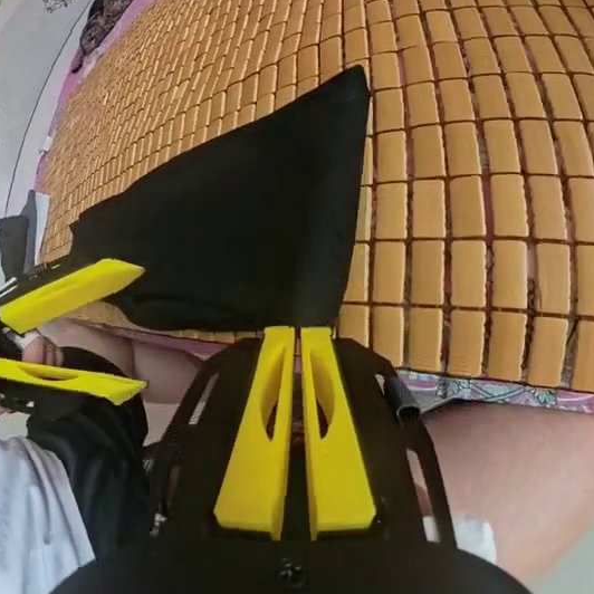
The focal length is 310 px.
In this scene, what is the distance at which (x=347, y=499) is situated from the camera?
5.7cm

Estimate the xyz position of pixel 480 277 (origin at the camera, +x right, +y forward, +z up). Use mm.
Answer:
(106, 164, 13)

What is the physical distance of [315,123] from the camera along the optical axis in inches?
8.71

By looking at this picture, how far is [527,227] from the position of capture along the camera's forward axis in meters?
0.151

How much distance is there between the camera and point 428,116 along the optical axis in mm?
188

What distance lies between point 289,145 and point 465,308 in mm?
174

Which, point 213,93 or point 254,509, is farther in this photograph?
point 213,93

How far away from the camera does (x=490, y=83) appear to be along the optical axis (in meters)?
0.164

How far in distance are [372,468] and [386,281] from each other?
146mm

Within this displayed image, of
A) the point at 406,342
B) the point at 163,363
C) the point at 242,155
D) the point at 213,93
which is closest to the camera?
the point at 406,342

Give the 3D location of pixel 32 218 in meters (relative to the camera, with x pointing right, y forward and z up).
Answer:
(-0.793, 0.737, 0.257)

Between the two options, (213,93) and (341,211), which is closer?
(341,211)

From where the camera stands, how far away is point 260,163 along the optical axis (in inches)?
9.62

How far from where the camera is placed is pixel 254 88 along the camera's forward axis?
29.0 cm

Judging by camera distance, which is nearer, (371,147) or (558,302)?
(558,302)

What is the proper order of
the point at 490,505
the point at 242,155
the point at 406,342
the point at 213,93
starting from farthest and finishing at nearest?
the point at 213,93
the point at 242,155
the point at 406,342
the point at 490,505

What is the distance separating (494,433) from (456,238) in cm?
12.2

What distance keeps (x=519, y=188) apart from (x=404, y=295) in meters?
0.099

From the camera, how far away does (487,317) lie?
0.161 metres

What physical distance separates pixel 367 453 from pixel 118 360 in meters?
0.609

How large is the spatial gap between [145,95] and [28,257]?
0.652 metres

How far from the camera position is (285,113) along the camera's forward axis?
24.2 centimetres

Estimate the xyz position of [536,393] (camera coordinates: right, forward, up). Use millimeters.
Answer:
(155, 161, -59)
